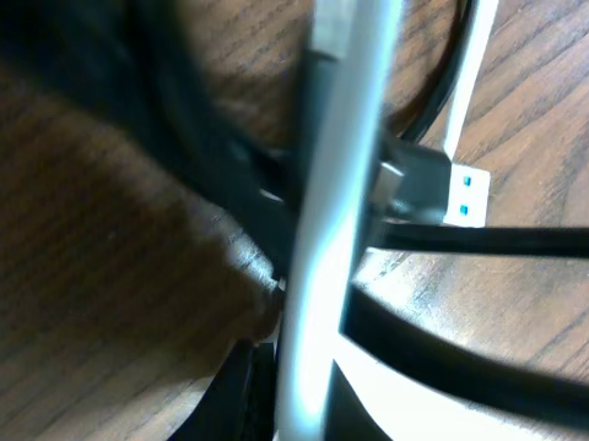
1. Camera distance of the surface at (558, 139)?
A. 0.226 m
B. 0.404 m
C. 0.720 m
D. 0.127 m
D
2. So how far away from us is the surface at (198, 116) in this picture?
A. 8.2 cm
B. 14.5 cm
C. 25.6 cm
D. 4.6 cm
A
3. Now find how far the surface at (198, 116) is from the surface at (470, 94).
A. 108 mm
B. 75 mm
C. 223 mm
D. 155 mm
B
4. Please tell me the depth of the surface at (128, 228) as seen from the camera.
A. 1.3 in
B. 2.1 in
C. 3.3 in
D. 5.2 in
C
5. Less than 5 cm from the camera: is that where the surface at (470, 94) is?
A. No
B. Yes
A
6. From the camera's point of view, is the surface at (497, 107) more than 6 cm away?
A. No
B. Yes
B
